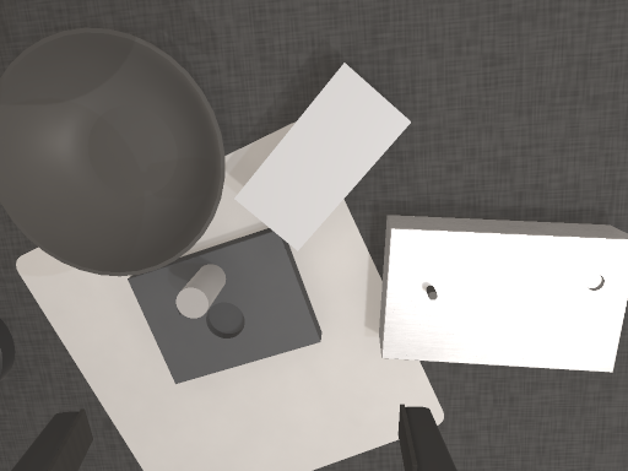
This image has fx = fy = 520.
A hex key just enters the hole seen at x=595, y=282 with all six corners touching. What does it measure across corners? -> 1.3 centimeters
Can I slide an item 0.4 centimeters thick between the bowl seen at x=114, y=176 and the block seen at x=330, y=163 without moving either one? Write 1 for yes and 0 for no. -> 1
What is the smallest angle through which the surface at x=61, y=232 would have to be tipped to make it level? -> 60°
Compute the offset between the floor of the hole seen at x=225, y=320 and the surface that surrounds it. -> 0.9 centimeters
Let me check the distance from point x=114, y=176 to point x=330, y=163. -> 18.3 centimeters
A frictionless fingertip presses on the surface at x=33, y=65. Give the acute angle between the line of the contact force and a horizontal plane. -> 24°
